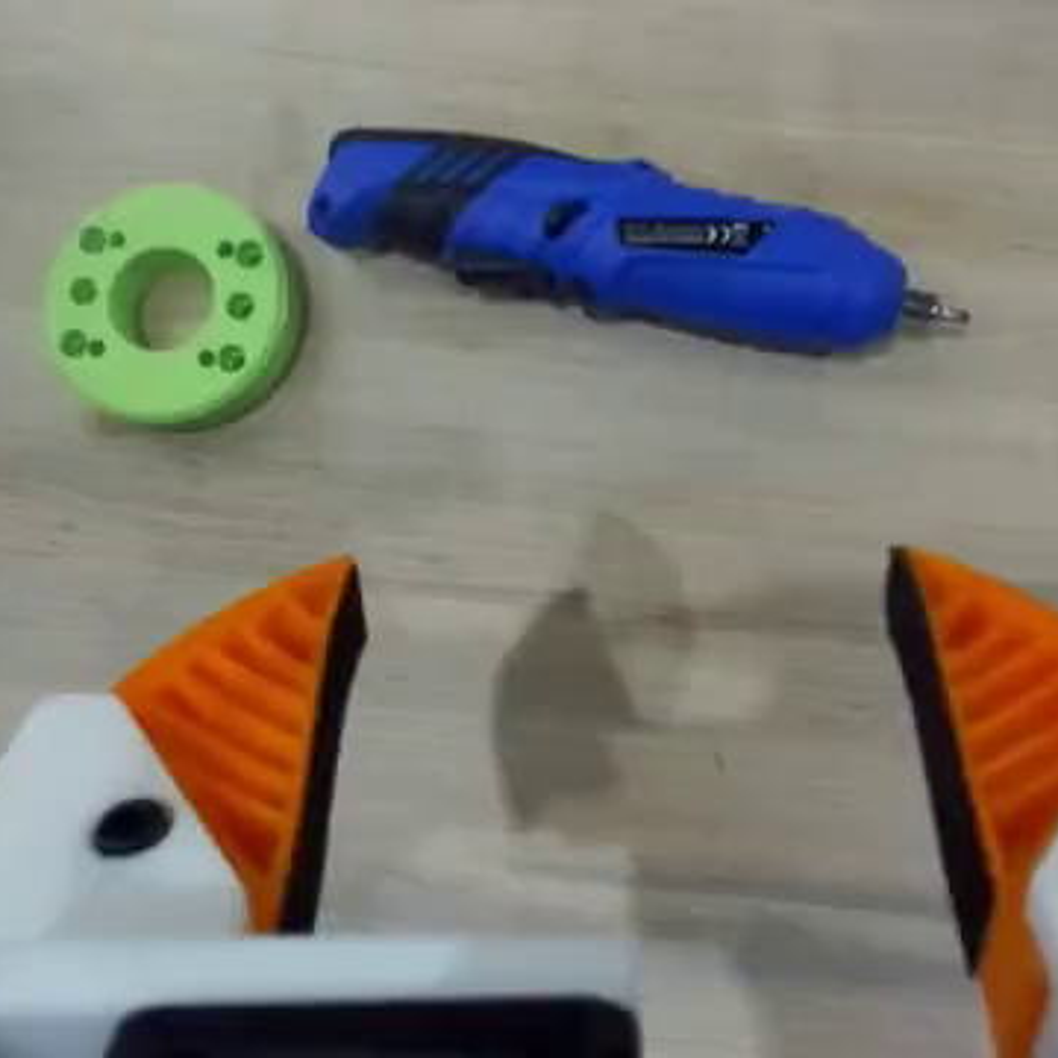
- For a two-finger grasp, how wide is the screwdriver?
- 0.050 m
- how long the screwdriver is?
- 0.221 m
